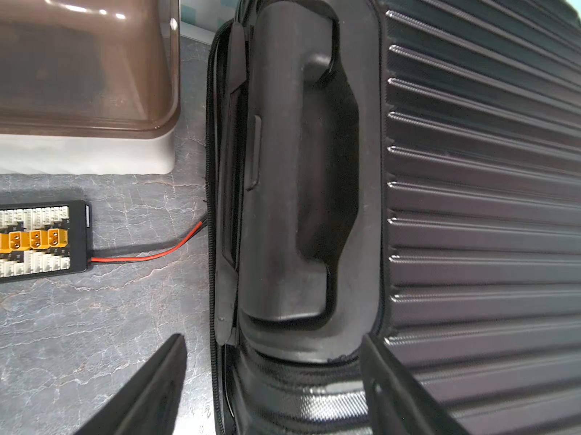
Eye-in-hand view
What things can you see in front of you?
Suitcase, brown-lidded container, connector board, red and black wires

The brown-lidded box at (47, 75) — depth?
approximately 104 mm

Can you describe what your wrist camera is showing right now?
A dark ribbed suitcase with a handle lies on a grey marbled surface beside a container with a translucent brown lid and a small board with yellow connectors.

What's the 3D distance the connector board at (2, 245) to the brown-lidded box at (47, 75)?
approximately 182 mm

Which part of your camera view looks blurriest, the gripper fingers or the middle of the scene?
The gripper fingers

